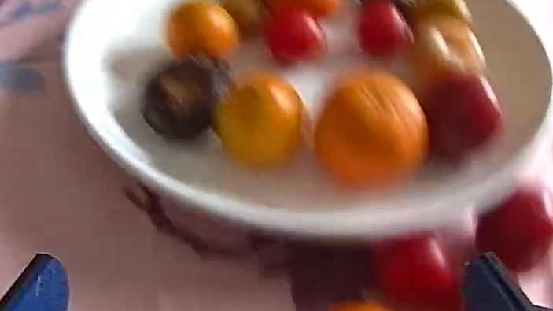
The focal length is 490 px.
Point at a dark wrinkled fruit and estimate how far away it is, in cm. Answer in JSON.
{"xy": [181, 94], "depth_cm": 20.6}
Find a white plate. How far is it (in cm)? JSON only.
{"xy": [115, 45], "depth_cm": 24.7}
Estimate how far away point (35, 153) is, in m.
0.217
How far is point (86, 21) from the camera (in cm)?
23.8
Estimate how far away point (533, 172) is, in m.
0.216
